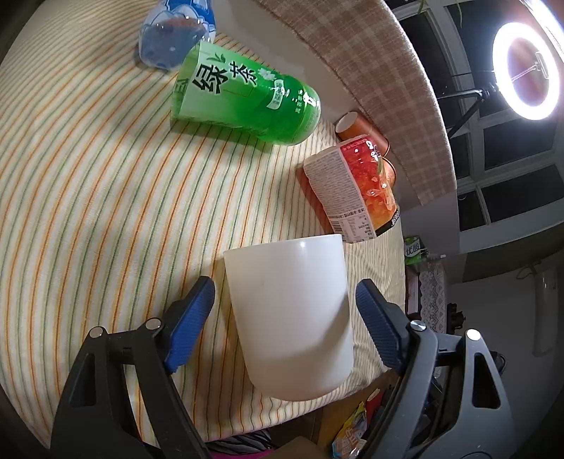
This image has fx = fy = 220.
In this image, is the white cup seen at column 287, row 314 over 0.07 m away from the camera? (Y/N)
Y
Tell me how far into the scene point column 288, row 215 sits, measured from the camera.
0.203 m or so.
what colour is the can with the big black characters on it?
It's green.
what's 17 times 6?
102
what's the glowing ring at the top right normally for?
A ring light is normally used to give even lighting for photos or video.
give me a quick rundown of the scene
The camera looks down at a table with a striped cloth, with a black gripper at the bottom of the frame around a smooth, tapered object. Several drinks containers lie further back on the cloth. The room behind appears tilted, with dark window panes and a lit ring lamp.
